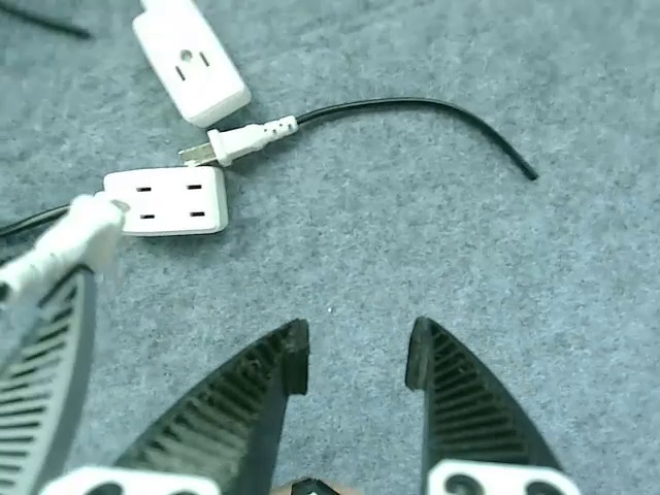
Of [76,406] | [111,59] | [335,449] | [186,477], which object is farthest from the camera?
[335,449]

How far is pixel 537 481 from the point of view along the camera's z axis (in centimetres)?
7.4

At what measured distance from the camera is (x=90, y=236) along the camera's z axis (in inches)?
4.83

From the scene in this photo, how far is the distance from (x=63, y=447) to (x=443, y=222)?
0.177 m

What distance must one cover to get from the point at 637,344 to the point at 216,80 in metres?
0.245

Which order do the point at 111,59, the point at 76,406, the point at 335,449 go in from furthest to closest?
the point at 335,449
the point at 111,59
the point at 76,406

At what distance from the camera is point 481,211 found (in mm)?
230

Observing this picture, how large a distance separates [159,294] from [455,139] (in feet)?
0.532

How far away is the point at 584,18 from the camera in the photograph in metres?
0.222

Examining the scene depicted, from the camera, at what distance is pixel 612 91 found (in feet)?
0.741

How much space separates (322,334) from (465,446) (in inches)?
6.10

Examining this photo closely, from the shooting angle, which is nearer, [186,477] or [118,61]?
[186,477]

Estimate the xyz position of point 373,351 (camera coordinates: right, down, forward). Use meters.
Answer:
(0.016, 0.052, 0.237)

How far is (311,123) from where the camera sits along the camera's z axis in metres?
0.221

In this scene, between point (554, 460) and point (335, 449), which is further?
point (335, 449)

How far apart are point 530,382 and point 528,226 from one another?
3.21 inches

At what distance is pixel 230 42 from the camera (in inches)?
8.47

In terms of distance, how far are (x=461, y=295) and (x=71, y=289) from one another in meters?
0.174

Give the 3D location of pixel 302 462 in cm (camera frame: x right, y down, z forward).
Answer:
(-2.0, 11.2, 24.3)

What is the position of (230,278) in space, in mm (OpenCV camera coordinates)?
(-55, 15, 228)

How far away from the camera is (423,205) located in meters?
0.229

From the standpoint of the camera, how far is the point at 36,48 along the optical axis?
212mm

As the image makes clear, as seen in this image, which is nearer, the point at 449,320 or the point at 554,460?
the point at 554,460
